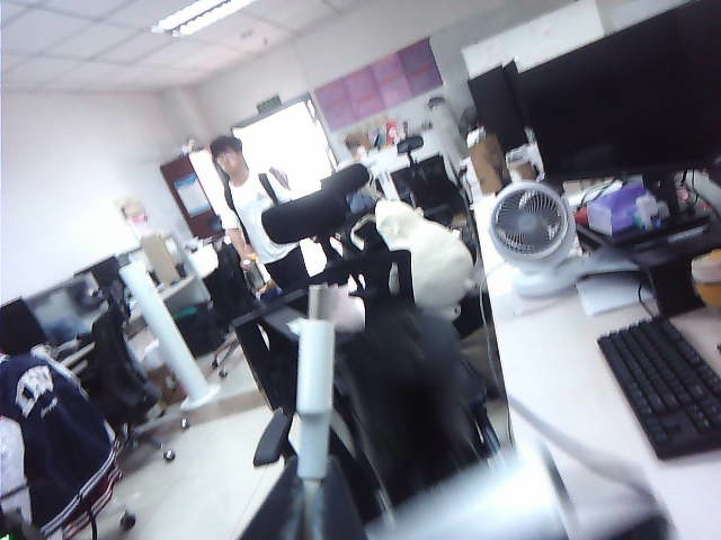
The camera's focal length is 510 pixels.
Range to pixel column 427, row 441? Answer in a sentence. Pixel column 427, row 441 appears at a camera distance of 25.2 centimeters.
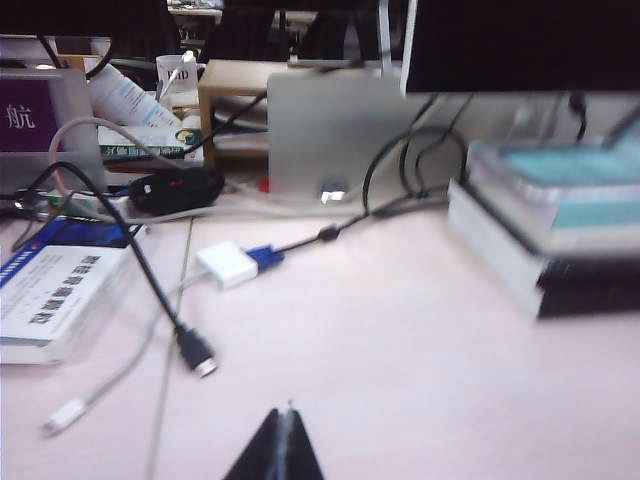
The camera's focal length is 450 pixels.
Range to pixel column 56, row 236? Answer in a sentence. Pixel column 56, row 236 appears at a camera distance of 46.5 centimeters.
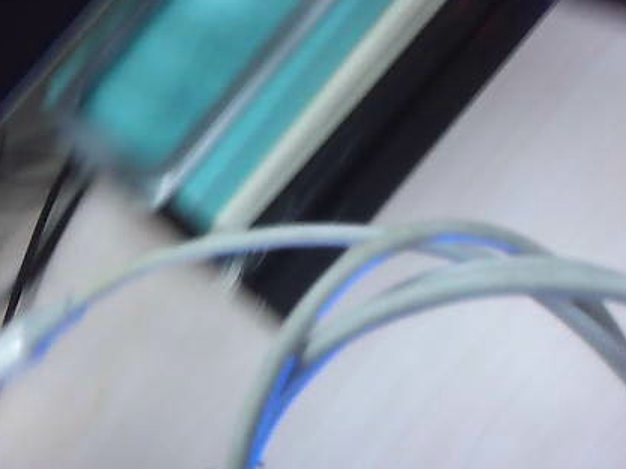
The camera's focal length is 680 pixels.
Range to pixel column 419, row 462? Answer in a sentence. Pixel column 419, row 462 appears at a camera distance of 36.4 centimeters.
